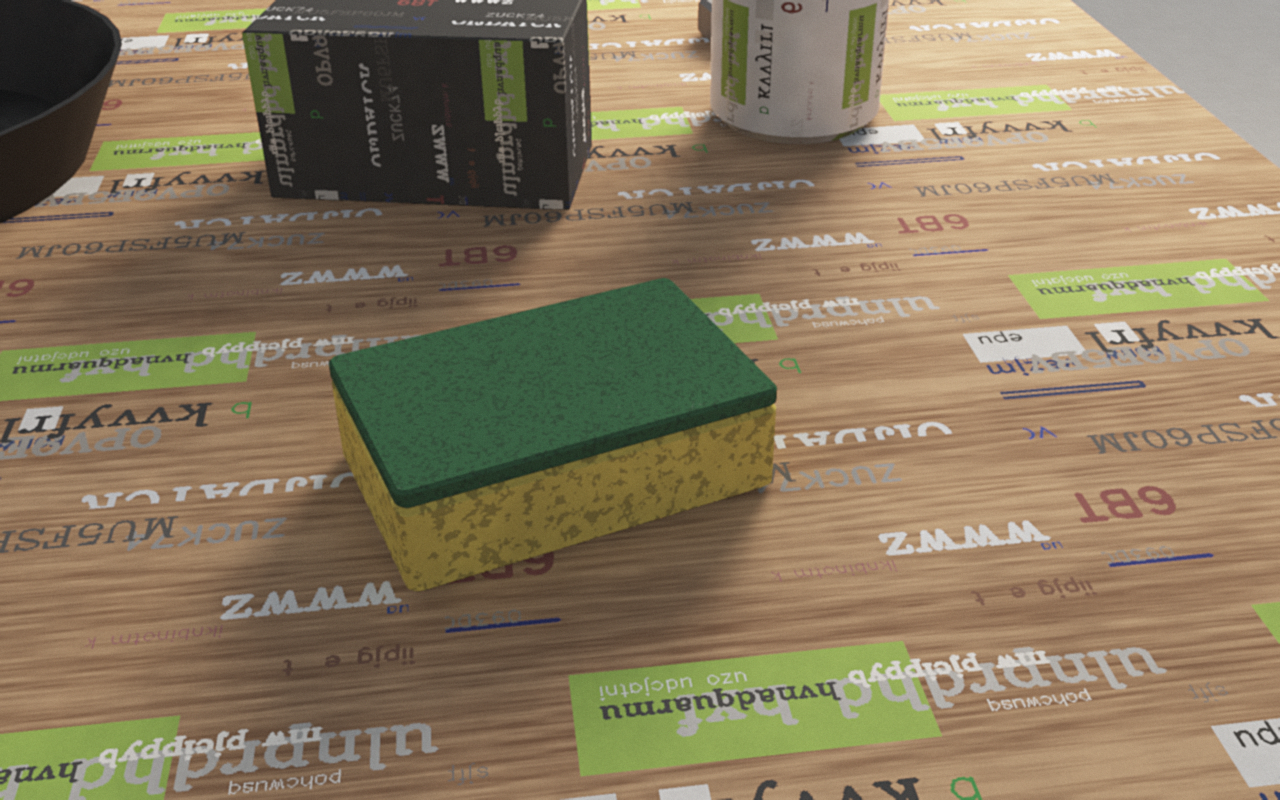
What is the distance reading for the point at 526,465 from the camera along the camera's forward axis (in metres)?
0.356

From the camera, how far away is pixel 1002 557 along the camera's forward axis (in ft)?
1.230

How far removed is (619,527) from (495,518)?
39mm

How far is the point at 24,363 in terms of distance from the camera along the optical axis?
46.3cm

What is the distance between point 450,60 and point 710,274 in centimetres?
13.2

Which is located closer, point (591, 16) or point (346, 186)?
point (346, 186)

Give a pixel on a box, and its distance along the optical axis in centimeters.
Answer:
[423,100], 53.5 centimeters

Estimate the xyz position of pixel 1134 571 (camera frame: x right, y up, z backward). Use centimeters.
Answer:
(13.5, -4.7, -37.0)

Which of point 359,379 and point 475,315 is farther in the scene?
point 475,315

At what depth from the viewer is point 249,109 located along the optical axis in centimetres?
64.9

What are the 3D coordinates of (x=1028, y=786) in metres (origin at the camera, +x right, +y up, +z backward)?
(0.089, -0.089, -0.309)

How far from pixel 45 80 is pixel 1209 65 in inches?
118.78

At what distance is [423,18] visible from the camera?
1.762 ft

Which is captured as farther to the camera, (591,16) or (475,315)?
(591,16)

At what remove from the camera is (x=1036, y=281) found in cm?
50.3

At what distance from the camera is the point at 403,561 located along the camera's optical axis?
35.9cm

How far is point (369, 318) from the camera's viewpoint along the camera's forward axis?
19.12 inches

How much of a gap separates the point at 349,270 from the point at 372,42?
3.54 inches
